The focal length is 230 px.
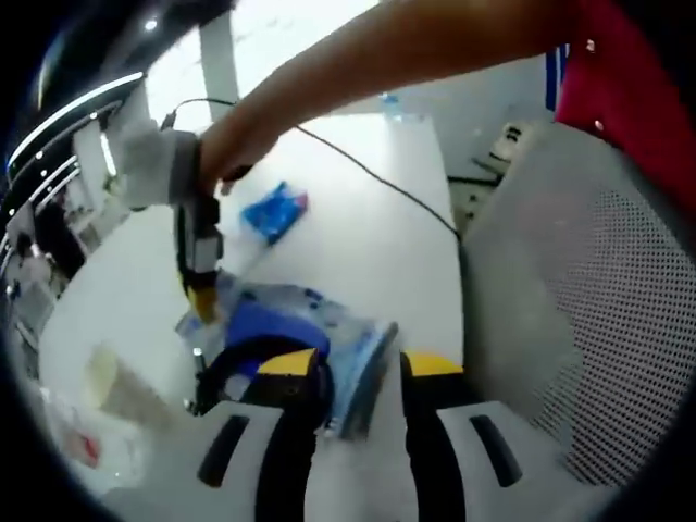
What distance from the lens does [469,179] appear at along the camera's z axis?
83.84 inches

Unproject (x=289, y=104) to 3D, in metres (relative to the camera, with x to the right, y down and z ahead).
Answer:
(-0.053, -0.118, 0.148)

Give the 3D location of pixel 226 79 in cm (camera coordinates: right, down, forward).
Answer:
(-165.0, -221.0, 192.1)

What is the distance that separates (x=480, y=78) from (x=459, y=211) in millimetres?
1313

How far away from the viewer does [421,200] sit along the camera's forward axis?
0.38 meters

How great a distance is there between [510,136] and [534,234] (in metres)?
2.09

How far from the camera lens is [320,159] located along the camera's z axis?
63.8 cm

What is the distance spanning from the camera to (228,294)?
9.11 inches

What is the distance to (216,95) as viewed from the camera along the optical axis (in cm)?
206.6

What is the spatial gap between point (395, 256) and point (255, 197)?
361mm

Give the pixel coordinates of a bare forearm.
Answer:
(370,54)

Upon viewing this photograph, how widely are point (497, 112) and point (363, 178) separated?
2022mm

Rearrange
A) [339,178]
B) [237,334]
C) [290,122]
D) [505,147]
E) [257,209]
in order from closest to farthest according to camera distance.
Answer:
[290,122], [237,334], [257,209], [339,178], [505,147]

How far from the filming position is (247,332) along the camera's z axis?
19.4 centimetres

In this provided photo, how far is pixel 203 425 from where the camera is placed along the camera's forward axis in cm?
4.6

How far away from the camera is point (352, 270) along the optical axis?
26.4 centimetres

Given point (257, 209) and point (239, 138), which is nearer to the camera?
point (239, 138)

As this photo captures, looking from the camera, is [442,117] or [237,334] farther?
[442,117]
